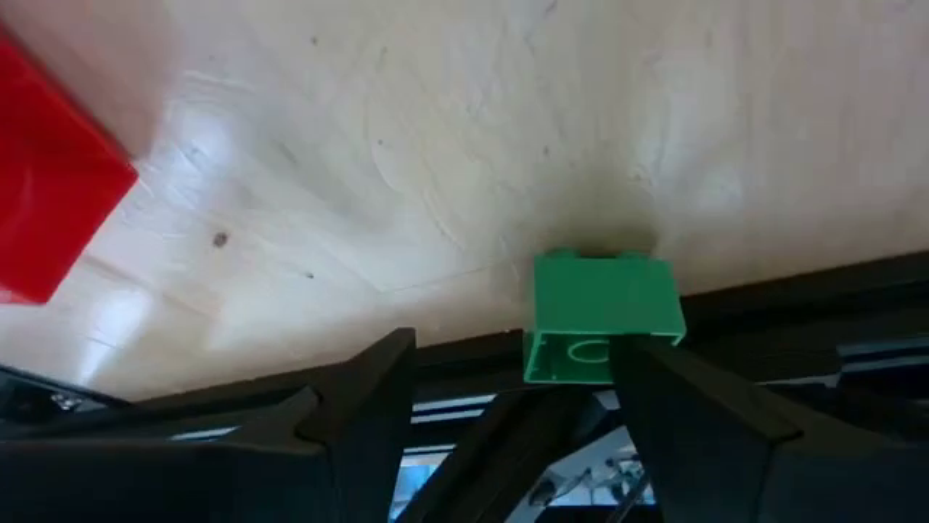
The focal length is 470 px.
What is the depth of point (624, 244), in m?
0.12
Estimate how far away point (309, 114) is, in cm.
8.7
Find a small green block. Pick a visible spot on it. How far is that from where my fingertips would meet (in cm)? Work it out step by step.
Where the fingertips would meet: pixel (512, 345), depth ≈ 10.9 cm
Small green block: pixel (601, 317), depth ≈ 10.2 cm
Forward = object depth − fingertip depth = 10.2 − 10.9 = -0.7 cm
Right of the fingertips ≈ 1.9 cm
Down from the fingertips ≈ -0.7 cm
Distance = √(forward² + right² + down²) = √((-0.7)² + 1.9² + (-0.7)²) = 2.1 cm
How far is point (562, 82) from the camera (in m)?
0.08
